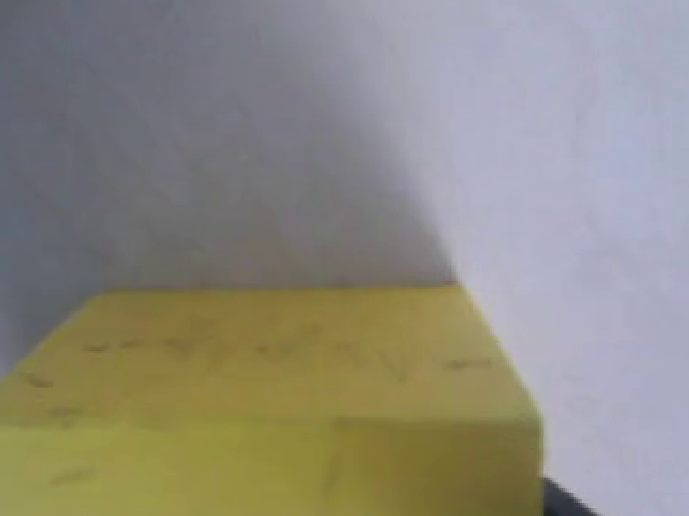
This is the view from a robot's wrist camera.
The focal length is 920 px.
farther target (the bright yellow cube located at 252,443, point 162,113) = point 162,113
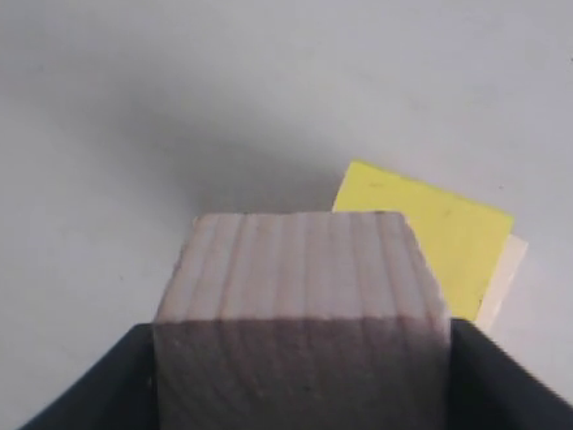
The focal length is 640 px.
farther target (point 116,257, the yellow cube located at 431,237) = point 116,257
